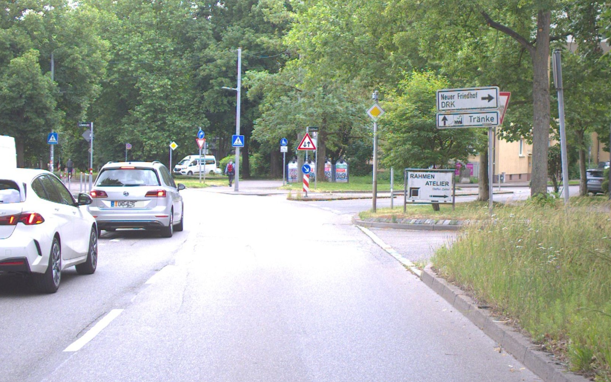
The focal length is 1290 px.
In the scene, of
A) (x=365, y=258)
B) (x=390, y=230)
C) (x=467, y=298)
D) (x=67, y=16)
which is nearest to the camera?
(x=467, y=298)

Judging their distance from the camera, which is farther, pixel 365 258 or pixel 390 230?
pixel 390 230

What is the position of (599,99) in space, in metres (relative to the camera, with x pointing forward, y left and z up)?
(51.73, -11.78, 3.62)

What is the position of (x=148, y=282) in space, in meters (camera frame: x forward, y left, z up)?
(16.97, 2.06, -1.19)

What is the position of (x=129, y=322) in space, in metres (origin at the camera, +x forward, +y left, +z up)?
(12.44, 1.69, -1.25)

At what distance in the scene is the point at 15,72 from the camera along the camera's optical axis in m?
69.8

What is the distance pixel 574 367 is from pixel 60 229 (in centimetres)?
743

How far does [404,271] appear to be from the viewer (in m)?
19.2

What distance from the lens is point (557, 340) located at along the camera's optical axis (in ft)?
32.9

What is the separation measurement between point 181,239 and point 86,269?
9552 mm

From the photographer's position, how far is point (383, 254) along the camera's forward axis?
2311 cm

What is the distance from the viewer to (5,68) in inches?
2754

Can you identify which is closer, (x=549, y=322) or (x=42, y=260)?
(x=549, y=322)

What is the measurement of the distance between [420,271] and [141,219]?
8.87 m

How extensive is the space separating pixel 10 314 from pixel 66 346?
2.76 m

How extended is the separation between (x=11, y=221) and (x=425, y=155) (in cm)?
2204

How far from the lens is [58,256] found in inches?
583

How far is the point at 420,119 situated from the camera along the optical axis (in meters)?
35.8

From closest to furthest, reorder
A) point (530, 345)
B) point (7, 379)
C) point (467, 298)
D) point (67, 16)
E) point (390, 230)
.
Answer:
point (7, 379)
point (530, 345)
point (467, 298)
point (390, 230)
point (67, 16)

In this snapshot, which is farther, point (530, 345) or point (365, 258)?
point (365, 258)

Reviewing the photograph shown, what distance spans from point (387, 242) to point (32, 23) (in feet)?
169

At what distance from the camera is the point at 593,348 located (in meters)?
9.21

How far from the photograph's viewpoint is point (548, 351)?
985cm
